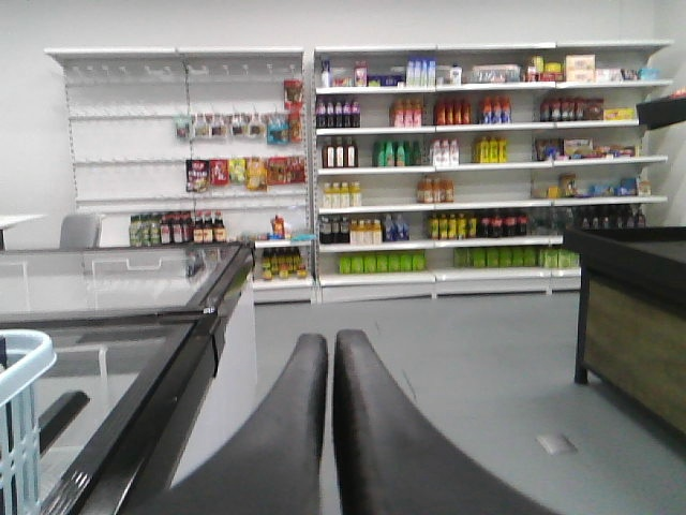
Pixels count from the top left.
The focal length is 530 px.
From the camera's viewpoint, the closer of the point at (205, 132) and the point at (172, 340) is the point at (172, 340).
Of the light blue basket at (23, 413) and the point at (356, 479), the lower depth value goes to the point at (356, 479).
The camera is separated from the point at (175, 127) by 4.19 metres.
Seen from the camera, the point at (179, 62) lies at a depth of 4.08 metres.
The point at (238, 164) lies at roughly 4.23 metres from the camera.
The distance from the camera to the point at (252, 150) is 4.27 metres.
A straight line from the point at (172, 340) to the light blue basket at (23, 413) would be 0.46 metres long.
